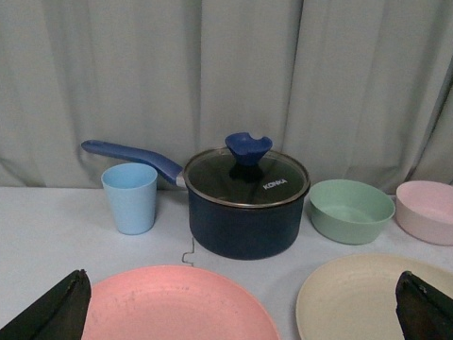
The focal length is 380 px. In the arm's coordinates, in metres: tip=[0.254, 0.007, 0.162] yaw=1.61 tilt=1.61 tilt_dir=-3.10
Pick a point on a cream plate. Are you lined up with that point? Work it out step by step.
Cream plate: pixel (350, 332)
Where the gripper would land if lowered vertically: below the picture
Gap right in the picture ~ 0.155 m
Gap up in the picture ~ 0.200 m
Picture right, in the arm's axes = (cos(yaw), sin(yaw)) = (cos(1.61), sin(1.61)) = (-0.039, 0.999)
Picture up, in the arm's axes = (-sin(yaw), cos(yaw)) = (-0.999, -0.039)
Move = gap right * picture right + gap up * picture up = 0.155 * (-0.039, 0.999) + 0.200 * (-0.999, -0.039) = (-0.206, 0.147) m
Goal = tip + move = (0.254, 0.007) + (-0.206, 0.147) = (0.048, 0.154) m
Length of the move = sqrt((-0.206)**2 + 0.147**2) = 0.253 m
Lined up (within 0.02 m)? 0.253 >= 0.02, so no
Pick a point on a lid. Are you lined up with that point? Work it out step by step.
Lid: pixel (277, 179)
Where the gripper would land if lowered vertically: below the picture
Gap right in the picture ~ 0.096 m
Gap up in the picture ~ 0.365 m
Picture right, in the arm's axes = (cos(yaw), sin(yaw)) = (cos(1.61), sin(1.61)) = (-0.039, 0.999)
Picture up, in the arm's axes = (-sin(yaw), cos(yaw)) = (-0.999, -0.039)
Move = gap right * picture right + gap up * picture up = 0.096 * (-0.039, 0.999) + 0.365 * (-0.999, -0.039) = (-0.368, 0.082) m
Goal = tip + move = (0.254, 0.007) + (-0.368, 0.082) = (-0.114, 0.089) m
Length of the move = sqrt((-0.368)**2 + 0.082**2) = 0.377 m
Lined up (within 0.02 m)? 0.377 >= 0.02, so no
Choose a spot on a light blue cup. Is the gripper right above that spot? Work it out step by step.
Light blue cup: pixel (135, 203)
Where the gripper would land if lowered vertically: below the picture
Gap right in the picture ~ -0.092 m
Gap up in the picture ~ 0.368 m
Picture right, in the arm's axes = (cos(yaw), sin(yaw)) = (cos(1.61), sin(1.61)) = (-0.039, 0.999)
Picture up, in the arm's axes = (-sin(yaw), cos(yaw)) = (-0.999, -0.039)
Move = gap right * picture right + gap up * picture up = -0.092 * (-0.039, 0.999) + 0.368 * (-0.999, -0.039) = (-0.364, -0.106) m
Goal = tip + move = (0.254, 0.007) + (-0.364, -0.106) = (-0.110, -0.099) m
Length of the move = sqrt((-0.364)**2 + (-0.106)**2) = 0.379 m
Lined up (within 0.02 m)? 0.379 >= 0.02, so no
